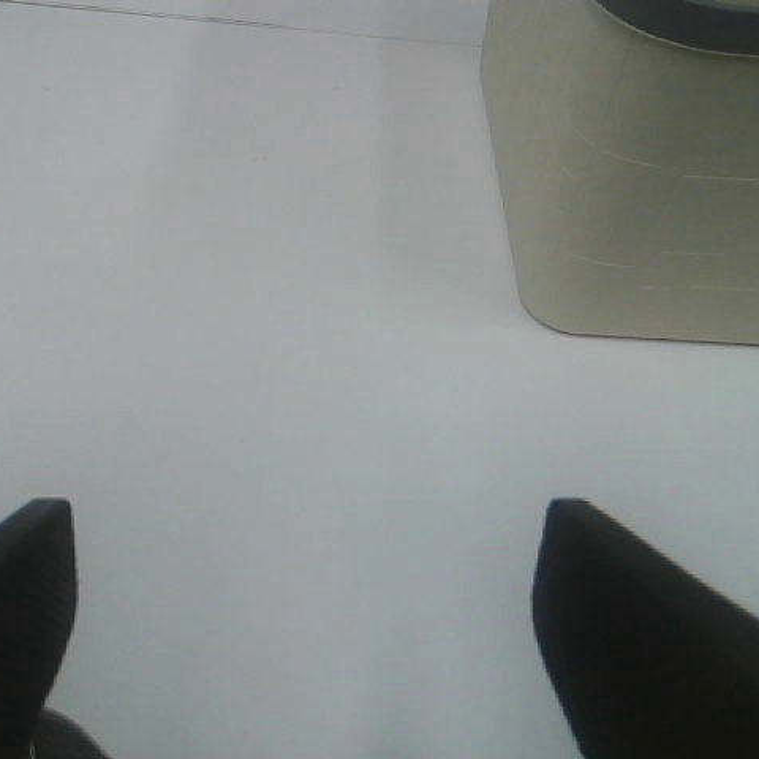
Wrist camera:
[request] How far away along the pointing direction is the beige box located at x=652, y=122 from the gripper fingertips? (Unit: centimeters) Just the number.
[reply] 25.7
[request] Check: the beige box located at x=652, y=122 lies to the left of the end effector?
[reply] no
